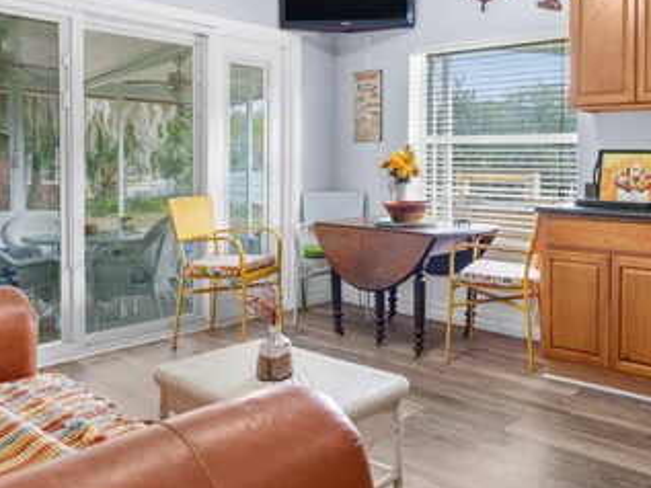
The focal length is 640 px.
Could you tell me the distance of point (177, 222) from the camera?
4088 mm

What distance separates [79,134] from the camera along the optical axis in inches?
150

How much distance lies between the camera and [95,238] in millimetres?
4058

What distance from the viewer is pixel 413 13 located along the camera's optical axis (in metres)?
4.28

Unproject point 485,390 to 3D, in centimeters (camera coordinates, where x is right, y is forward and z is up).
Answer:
(79, 309, -71)

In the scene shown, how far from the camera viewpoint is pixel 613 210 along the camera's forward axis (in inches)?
114

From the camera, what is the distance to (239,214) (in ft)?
15.2

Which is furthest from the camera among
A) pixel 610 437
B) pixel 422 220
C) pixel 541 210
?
pixel 422 220

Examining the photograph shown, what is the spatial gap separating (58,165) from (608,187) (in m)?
3.02

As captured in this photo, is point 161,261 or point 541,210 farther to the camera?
point 161,261

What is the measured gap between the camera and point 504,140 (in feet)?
13.1

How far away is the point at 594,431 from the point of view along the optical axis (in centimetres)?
255

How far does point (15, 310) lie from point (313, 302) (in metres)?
3.00

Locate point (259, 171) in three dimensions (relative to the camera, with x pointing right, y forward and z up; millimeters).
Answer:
(-437, 4692, 532)

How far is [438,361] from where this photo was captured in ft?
11.6

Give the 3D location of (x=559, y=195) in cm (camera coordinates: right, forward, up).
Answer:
(145, 373, 29)

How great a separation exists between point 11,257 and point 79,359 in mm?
659

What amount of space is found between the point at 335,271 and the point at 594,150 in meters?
1.75

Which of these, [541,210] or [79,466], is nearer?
[79,466]

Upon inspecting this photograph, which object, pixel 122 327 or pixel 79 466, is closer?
pixel 79 466

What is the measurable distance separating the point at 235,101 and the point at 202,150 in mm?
434

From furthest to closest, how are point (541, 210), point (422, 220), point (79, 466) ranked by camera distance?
point (422, 220), point (541, 210), point (79, 466)

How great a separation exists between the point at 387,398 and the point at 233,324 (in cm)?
277
